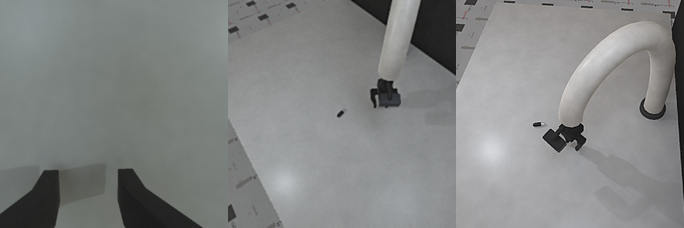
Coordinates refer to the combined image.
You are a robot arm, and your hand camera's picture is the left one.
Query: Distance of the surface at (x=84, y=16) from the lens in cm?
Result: 13.2
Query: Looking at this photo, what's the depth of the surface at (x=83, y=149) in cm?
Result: 15.0
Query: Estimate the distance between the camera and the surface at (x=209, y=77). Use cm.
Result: 15.1
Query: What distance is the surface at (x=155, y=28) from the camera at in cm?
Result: 13.9
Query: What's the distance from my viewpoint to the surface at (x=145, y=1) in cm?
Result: 13.5
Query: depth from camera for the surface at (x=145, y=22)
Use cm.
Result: 13.8
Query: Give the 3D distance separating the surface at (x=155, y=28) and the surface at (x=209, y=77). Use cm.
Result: 4.3
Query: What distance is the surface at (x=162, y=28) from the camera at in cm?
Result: 14.0
